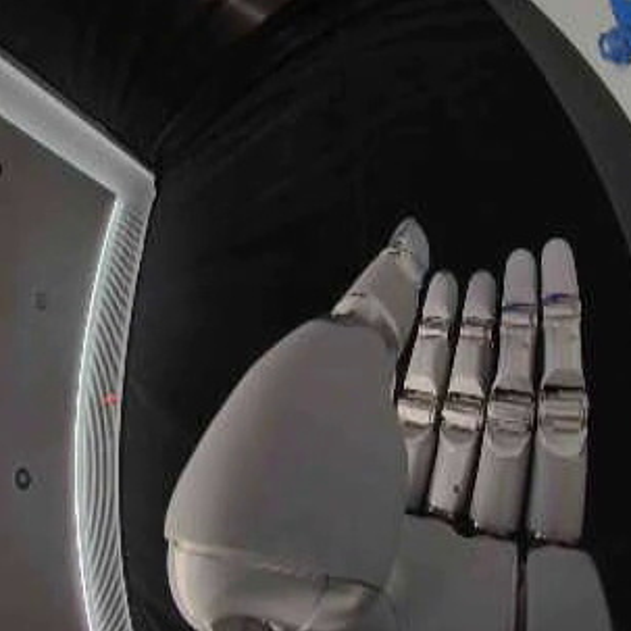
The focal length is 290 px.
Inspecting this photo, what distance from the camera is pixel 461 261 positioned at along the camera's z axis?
0.56m

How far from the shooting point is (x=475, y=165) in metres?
0.59

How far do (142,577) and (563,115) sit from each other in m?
2.08

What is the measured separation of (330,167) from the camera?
857mm

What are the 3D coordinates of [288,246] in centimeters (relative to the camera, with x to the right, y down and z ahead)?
(-8.6, -16.9, 86.9)

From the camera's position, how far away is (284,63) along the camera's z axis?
1.24m

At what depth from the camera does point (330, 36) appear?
3.603ft

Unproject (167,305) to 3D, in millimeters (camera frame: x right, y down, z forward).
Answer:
(-690, -48, 1241)

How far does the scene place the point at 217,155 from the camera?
1.33 metres

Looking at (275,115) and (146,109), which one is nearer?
(275,115)

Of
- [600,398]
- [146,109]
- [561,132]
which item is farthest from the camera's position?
[146,109]

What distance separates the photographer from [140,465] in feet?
3.67

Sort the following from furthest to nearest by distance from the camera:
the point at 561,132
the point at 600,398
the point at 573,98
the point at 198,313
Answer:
the point at 198,313, the point at 561,132, the point at 600,398, the point at 573,98

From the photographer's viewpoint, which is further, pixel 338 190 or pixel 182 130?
pixel 182 130

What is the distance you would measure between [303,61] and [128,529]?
1974 millimetres

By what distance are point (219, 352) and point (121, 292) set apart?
3.307 feet

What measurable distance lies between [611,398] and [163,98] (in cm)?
211.0

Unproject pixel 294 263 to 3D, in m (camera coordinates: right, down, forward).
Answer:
(-0.063, -0.123, 0.836)

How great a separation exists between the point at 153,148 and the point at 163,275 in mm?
855

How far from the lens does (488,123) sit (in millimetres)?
594

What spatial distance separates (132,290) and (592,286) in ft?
6.61

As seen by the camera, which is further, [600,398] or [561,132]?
[561,132]

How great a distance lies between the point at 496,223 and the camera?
53.1 centimetres
